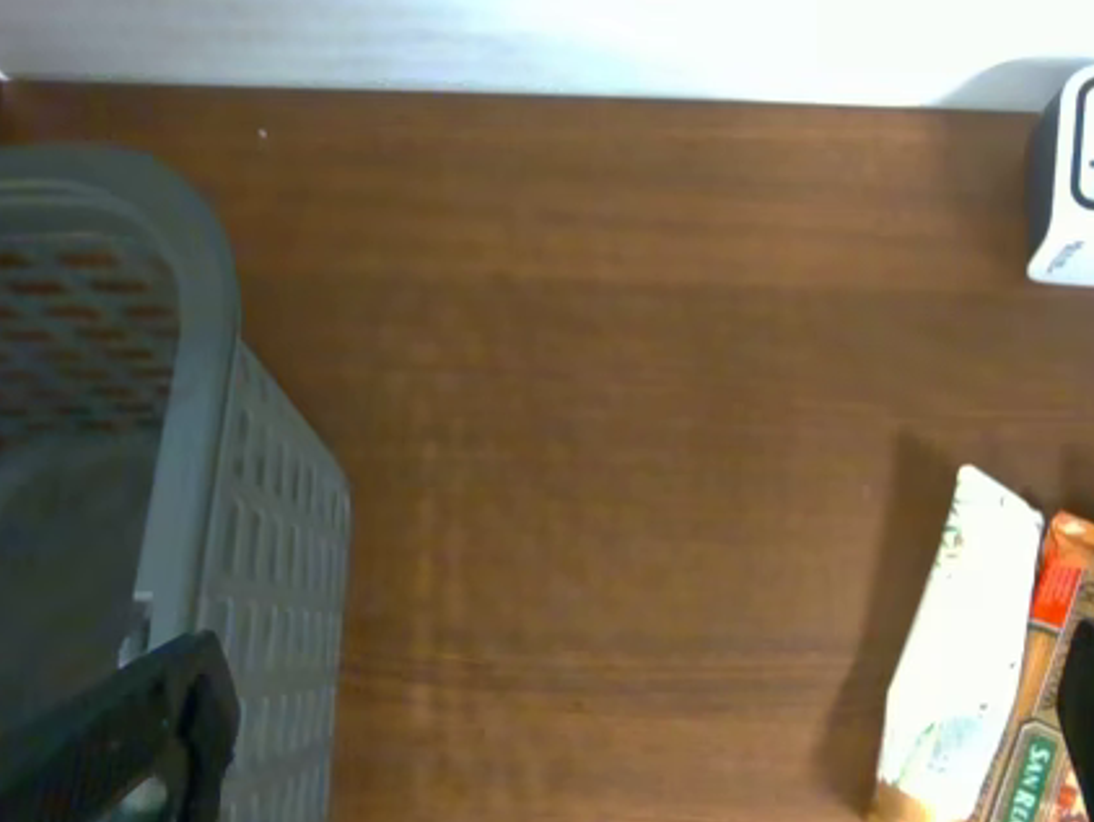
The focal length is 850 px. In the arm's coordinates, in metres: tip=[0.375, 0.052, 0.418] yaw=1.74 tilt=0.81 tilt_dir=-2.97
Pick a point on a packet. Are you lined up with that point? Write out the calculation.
Packet: pixel (952, 685)
Going straight down, the gripper lands at: (649, 683)
Offset right in the picture ≈ 0.169 m
Offset up in the picture ≈ 0.000 m
Picture right, in the arm's axes = (cos(yaw), sin(yaw)) = (cos(1.74), sin(1.74)) = (-0.168, 0.986)
Picture up, in the arm's axes = (-sin(yaw), cos(yaw)) = (-0.986, -0.168)
Move = offset right * picture right + offset up * picture up = 0.169 * (-0.168, 0.986) + 0.000 * (-0.986, -0.168) = (-0.028, 0.167) m
Target = tip + move = (0.375, 0.052) + (-0.028, 0.167) = (0.347, 0.219) m
Length of the move = sqrt((-0.028)^2 + 0.167^2) = 0.169 m
Lined up (within 0.02 m)? 0.169 >= 0.02, so no
